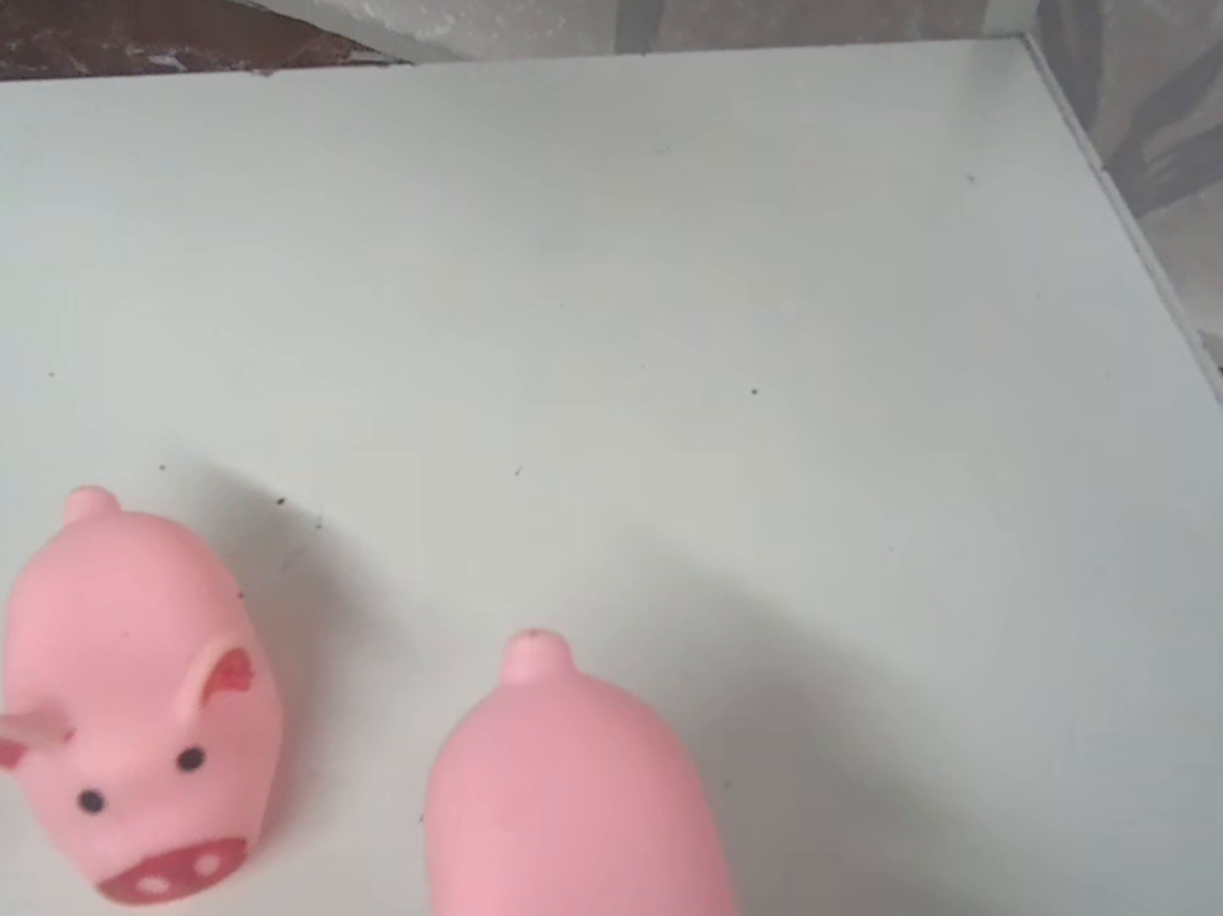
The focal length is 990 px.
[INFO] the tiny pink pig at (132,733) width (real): 3.6 centimetres
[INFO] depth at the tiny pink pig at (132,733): 11.5 centimetres
